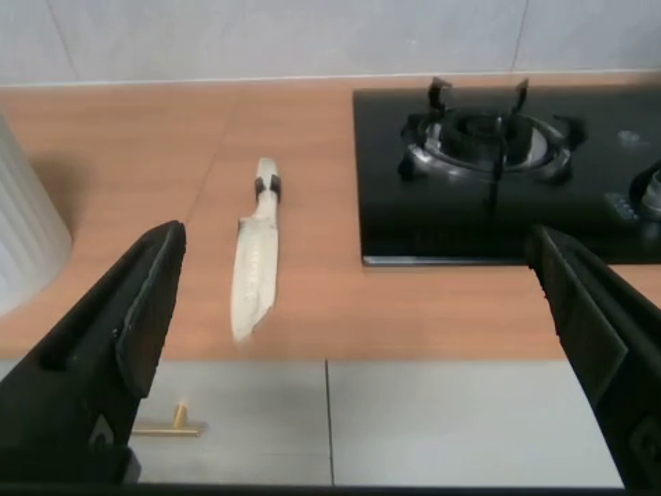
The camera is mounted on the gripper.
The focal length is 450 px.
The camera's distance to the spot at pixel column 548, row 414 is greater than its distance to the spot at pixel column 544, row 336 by 8.9 cm.
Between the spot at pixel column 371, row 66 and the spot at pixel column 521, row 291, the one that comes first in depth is the spot at pixel column 521, row 291.
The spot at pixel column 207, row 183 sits 51.9 cm from the camera.
